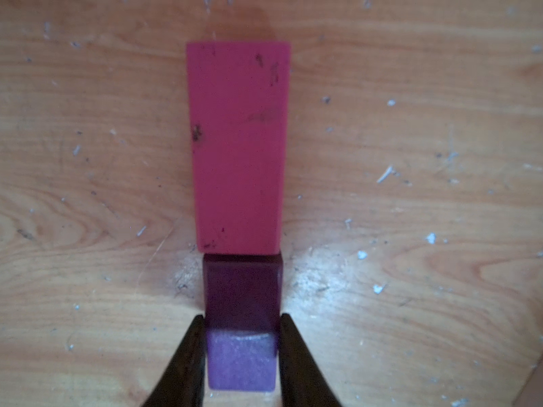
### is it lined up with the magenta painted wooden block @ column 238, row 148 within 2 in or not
no

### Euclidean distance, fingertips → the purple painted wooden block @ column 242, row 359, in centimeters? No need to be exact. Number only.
1

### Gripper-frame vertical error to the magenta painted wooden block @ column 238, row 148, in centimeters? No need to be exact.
up by 7

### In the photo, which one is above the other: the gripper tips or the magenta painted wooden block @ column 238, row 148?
the magenta painted wooden block @ column 238, row 148

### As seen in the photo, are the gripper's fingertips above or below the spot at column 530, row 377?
above

